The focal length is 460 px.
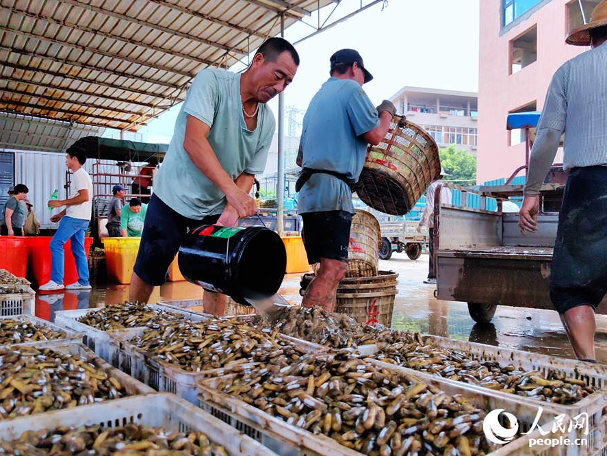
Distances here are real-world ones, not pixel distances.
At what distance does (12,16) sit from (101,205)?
544cm

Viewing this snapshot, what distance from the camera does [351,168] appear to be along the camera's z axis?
3.38m

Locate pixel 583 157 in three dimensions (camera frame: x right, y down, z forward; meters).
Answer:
(1.51, -0.38, 2.47)

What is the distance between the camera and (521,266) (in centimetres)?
393

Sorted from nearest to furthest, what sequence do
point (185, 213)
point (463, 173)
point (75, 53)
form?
point (185, 213), point (75, 53), point (463, 173)

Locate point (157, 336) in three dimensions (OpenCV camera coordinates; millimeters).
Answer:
(-659, 491, 2070)

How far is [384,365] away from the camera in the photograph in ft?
5.58

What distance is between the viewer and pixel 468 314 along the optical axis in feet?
19.9

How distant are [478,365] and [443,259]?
2535 millimetres

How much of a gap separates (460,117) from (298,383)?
40.2 meters

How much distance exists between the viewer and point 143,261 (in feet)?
9.60

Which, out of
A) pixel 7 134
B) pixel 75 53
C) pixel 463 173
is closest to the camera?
pixel 75 53

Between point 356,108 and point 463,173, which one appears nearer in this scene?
point 356,108

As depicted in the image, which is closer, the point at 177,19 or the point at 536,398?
the point at 536,398

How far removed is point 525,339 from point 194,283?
12.0ft

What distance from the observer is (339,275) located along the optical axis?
3.31 m

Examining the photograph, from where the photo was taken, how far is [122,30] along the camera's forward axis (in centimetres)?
951

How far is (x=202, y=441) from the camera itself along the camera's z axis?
116 centimetres

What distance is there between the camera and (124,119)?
15331mm

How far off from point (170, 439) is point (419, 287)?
772 cm

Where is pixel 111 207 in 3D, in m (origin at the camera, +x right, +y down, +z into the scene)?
(-4.18, -0.45, 9.95)

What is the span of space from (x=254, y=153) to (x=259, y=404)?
2.09 meters

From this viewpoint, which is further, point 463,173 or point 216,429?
point 463,173
